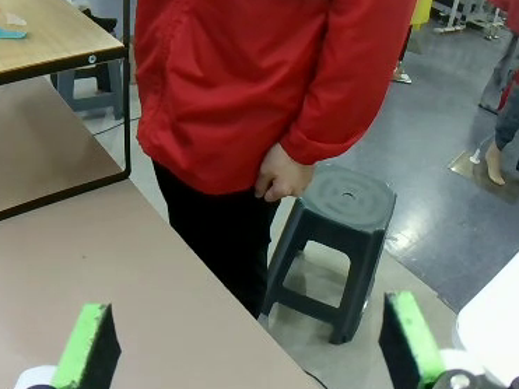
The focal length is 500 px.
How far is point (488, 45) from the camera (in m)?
4.05
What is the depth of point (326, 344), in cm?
137.1
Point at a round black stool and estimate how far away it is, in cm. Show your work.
Position in the image: (340, 202)
Edges: (307, 314), (355, 172)
Size in pixels = sqrt((355 - 307)^2 + (314 - 172)^2) = 150 px
Real size ≈ 42.5 cm
Distance = focal length * real size / size in pixels = 500 * 42.5 / 150 = 141.7 cm
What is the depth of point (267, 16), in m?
0.55
